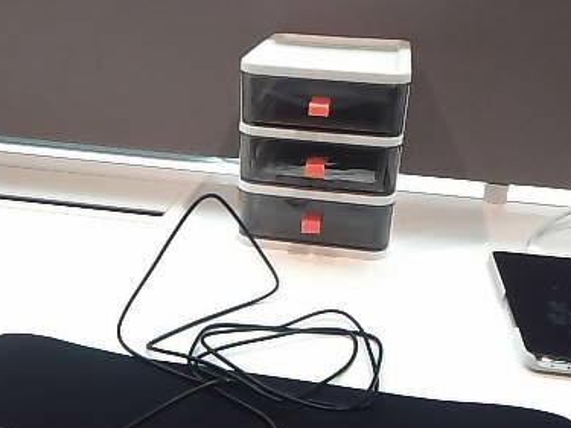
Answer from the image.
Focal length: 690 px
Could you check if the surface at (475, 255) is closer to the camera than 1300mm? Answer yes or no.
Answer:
yes
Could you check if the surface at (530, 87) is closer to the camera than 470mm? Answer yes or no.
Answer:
no
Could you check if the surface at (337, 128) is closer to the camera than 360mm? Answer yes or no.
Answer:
no
